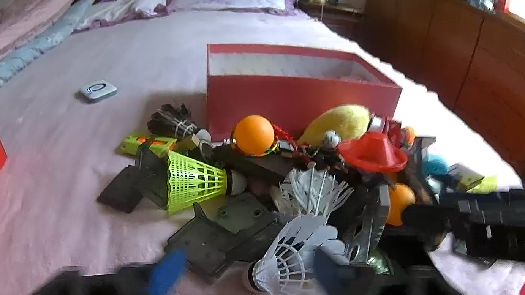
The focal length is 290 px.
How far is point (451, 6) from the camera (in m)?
1.014
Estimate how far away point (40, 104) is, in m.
0.480
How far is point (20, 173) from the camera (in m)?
0.312
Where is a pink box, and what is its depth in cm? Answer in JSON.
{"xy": [287, 84], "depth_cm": 33.8}
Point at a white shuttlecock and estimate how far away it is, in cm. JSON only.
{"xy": [314, 192], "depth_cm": 23.7}
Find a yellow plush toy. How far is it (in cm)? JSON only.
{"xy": [348, 120], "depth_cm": 29.6}
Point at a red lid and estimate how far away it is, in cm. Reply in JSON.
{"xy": [371, 153], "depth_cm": 24.9}
